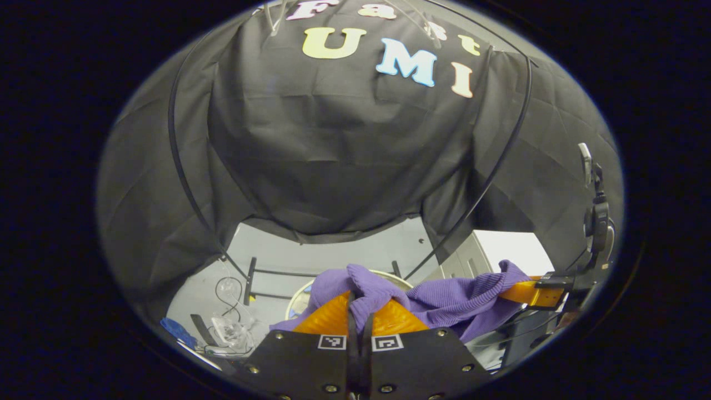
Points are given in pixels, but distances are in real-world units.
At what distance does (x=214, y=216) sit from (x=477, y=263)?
1.35 m

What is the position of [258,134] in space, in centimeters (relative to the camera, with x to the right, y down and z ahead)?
(-48.4, -38.5, 72.5)

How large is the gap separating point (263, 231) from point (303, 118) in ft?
2.81

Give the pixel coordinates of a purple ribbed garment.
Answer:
(444, 297)

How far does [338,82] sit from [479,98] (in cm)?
86.5

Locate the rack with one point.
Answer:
(178,166)

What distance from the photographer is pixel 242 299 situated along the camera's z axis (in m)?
0.70

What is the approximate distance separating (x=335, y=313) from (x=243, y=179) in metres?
1.08

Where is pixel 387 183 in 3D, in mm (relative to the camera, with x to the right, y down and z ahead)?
(184, -130, 1003)

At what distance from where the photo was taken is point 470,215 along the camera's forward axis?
3.340 feet

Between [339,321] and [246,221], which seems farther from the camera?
[246,221]

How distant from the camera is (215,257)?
839mm

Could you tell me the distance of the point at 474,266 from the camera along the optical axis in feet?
1.68

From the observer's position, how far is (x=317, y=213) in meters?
1.07

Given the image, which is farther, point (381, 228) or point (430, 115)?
point (381, 228)

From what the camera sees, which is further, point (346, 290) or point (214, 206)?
point (214, 206)

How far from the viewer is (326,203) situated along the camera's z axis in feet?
3.36

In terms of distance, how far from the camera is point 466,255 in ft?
1.89

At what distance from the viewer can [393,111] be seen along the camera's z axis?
0.72m
